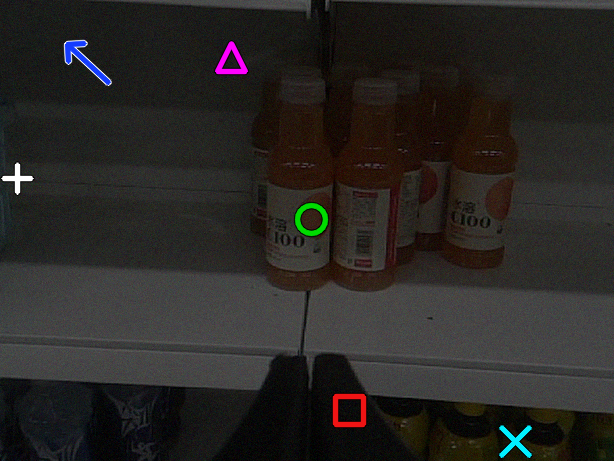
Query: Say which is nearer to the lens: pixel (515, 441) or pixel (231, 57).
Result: Pixel (515, 441).
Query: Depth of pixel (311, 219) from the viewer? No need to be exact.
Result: Around 60 centimeters.
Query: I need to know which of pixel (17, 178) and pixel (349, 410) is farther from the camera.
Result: Pixel (17, 178).
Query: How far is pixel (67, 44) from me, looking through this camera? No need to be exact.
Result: Around 79 centimeters.
